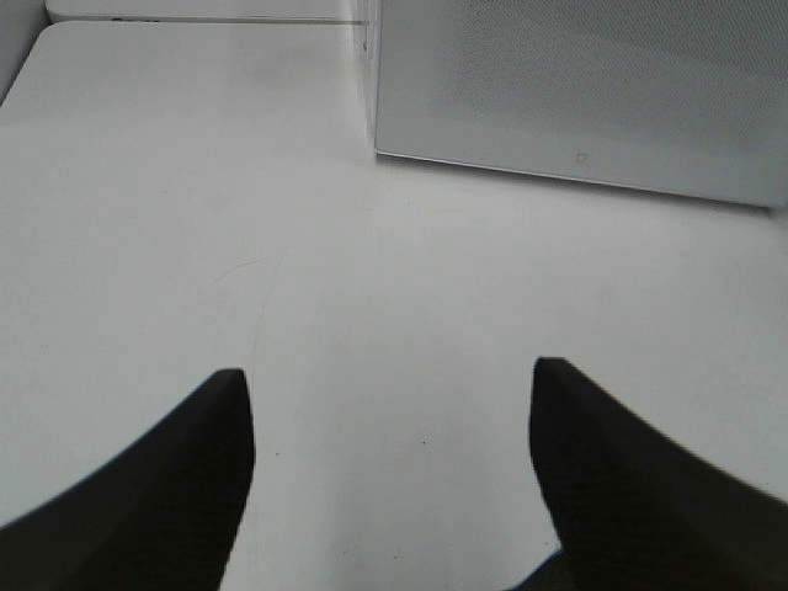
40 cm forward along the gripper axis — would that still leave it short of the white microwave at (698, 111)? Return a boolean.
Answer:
False
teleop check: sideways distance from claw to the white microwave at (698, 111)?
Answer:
22.1 cm to the right.
